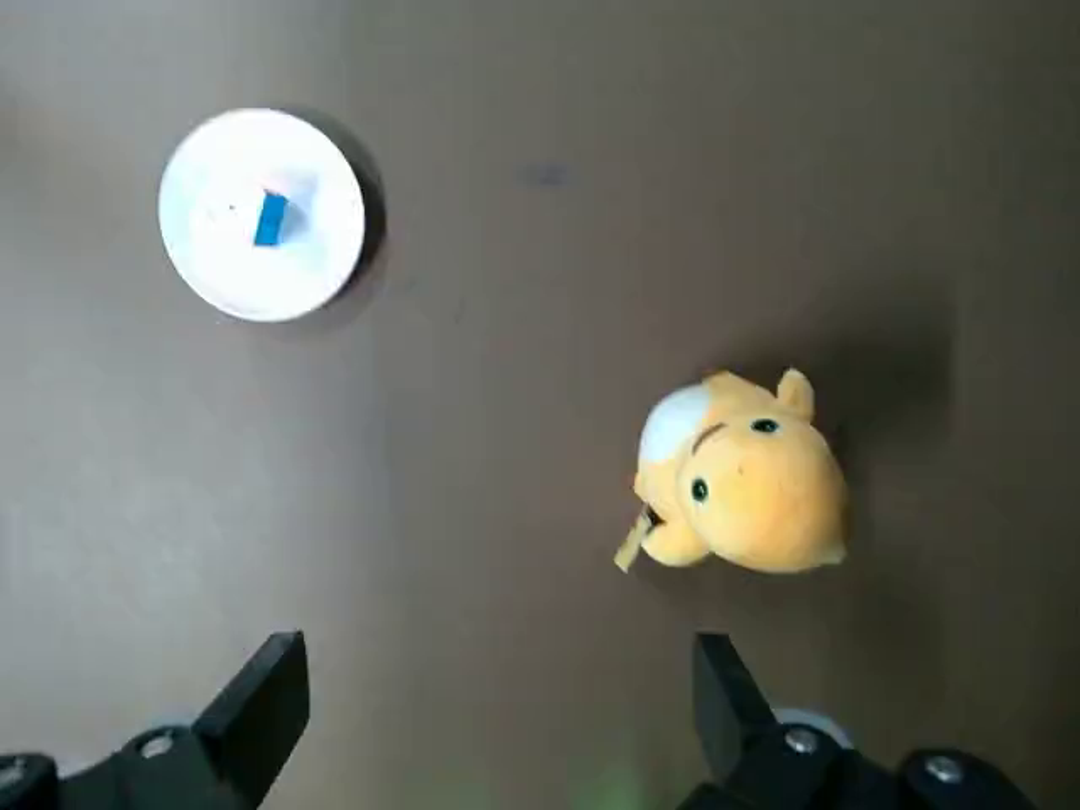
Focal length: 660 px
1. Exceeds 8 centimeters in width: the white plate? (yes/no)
Yes
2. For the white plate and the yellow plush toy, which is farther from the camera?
white plate
